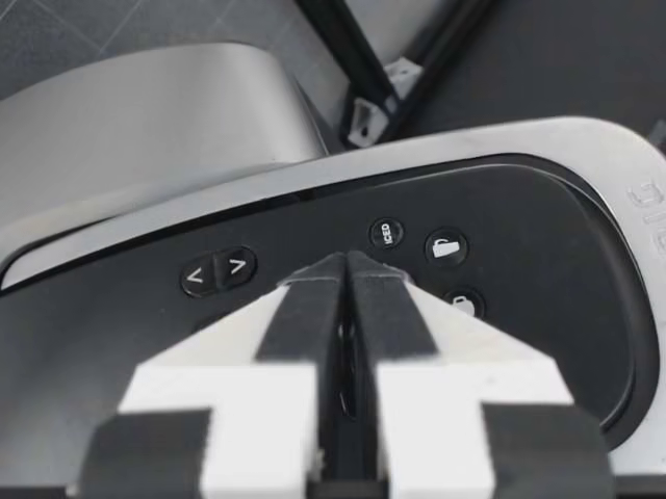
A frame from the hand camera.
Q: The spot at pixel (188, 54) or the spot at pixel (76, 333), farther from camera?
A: The spot at pixel (188, 54) is the farther one.
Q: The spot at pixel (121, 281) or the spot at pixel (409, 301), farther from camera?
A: The spot at pixel (121, 281) is the farther one.
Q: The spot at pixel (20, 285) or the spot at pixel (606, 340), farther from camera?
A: The spot at pixel (20, 285) is the farther one.
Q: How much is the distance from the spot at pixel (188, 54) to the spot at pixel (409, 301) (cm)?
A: About 15.8 centimeters.
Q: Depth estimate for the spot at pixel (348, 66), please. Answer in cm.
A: The camera is 45.0 centimeters from the spot at pixel (348, 66).
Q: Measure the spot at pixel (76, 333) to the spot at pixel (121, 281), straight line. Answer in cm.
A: I get 2.0 centimeters.
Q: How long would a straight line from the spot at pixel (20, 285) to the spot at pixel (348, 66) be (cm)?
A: The distance is about 30.1 centimeters.
